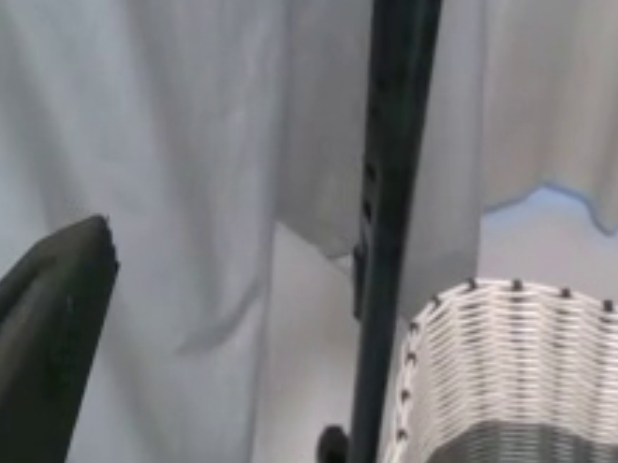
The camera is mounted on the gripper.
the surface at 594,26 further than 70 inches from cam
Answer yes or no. no
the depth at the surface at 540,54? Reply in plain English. The z-distance from the camera to the surface at 540,54 is 1.194 meters.
